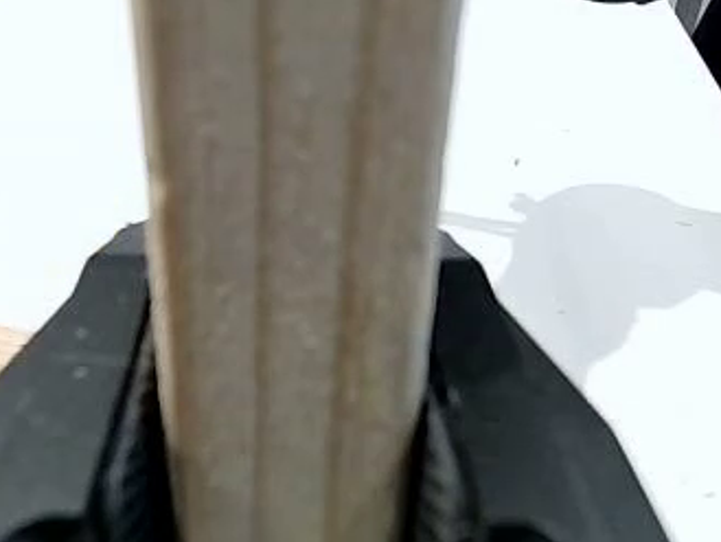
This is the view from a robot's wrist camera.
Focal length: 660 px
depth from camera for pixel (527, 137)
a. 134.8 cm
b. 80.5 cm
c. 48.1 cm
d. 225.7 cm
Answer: c
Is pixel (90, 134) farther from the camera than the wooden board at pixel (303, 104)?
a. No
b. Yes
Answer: b
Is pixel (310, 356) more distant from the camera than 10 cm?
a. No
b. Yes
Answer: a
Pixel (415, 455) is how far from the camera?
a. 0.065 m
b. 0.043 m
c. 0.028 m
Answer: a
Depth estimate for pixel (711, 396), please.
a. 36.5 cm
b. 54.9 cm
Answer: a
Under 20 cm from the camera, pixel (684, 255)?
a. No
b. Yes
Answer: a
